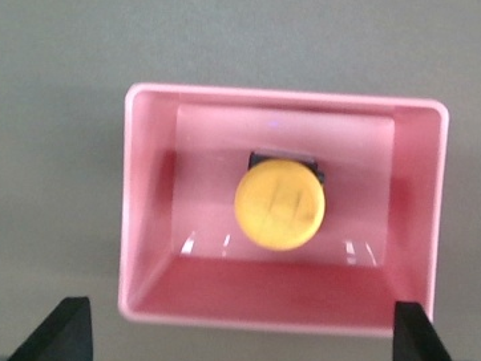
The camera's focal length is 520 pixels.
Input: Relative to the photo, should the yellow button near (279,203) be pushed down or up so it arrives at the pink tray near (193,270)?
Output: down
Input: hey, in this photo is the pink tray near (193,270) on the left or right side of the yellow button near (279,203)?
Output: left
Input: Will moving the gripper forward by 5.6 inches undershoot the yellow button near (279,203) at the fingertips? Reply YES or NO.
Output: NO
